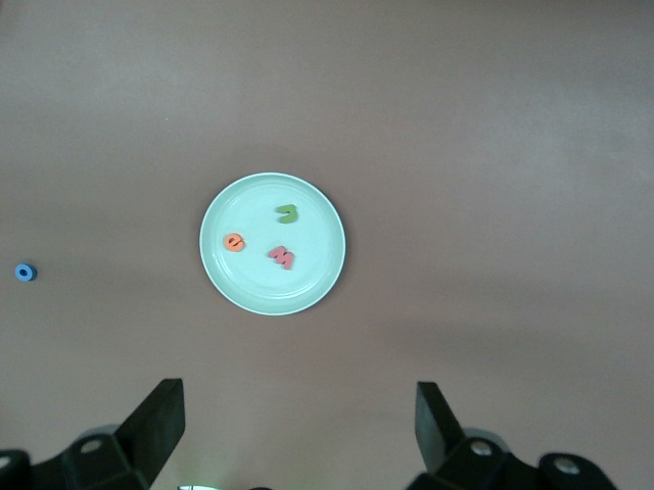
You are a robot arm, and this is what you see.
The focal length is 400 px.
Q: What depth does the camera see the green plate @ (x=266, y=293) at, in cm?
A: 57.1
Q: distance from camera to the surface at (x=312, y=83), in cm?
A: 51.8
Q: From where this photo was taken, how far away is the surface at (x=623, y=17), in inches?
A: 19.5
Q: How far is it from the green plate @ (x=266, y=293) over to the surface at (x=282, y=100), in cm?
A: 26.8
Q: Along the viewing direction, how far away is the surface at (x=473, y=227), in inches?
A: 21.8
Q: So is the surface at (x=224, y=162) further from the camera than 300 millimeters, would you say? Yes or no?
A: yes
